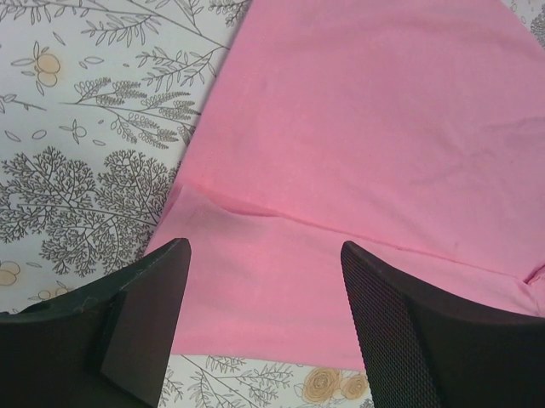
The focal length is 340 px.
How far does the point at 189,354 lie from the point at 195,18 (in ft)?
0.724

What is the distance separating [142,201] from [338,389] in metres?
0.243

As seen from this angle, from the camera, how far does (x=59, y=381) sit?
61 millimetres

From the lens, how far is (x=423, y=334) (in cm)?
7.0

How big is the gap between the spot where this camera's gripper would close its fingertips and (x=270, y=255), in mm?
98

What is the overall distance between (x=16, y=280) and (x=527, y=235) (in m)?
0.462

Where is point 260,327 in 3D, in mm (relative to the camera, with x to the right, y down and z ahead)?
(-4, 93, 256)

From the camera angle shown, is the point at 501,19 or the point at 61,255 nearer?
the point at 61,255

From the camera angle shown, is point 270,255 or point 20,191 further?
point 270,255

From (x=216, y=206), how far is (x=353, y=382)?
21.8 cm

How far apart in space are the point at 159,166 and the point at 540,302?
461mm

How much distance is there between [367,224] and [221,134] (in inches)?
5.53

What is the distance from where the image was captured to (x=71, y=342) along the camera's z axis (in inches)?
2.41

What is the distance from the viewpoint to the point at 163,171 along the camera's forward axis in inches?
8.10

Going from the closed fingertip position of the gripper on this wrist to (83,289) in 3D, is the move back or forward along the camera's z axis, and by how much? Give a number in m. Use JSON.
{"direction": "back", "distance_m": 0.061}

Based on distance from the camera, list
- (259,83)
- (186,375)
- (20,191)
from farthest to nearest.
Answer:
(186,375)
(259,83)
(20,191)

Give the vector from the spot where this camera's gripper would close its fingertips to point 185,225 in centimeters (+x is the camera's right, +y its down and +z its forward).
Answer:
(-5.1, -0.6, 6.8)

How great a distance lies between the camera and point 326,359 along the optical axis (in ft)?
0.950

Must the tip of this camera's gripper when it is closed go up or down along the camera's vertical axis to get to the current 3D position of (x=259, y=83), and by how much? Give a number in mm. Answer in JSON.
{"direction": "up", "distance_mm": 98}

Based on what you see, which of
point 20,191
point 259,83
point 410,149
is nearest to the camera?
point 20,191

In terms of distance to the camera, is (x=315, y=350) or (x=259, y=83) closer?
(x=259, y=83)

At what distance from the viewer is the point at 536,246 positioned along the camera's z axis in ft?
1.218

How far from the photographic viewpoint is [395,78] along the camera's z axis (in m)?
0.254

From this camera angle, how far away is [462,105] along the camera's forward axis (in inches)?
11.25

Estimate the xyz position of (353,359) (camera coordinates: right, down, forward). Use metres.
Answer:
(0.080, 0.139, 0.302)

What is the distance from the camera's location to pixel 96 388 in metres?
0.072

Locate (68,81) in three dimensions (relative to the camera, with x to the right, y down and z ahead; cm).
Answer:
(-10.6, -6.8, 17.8)
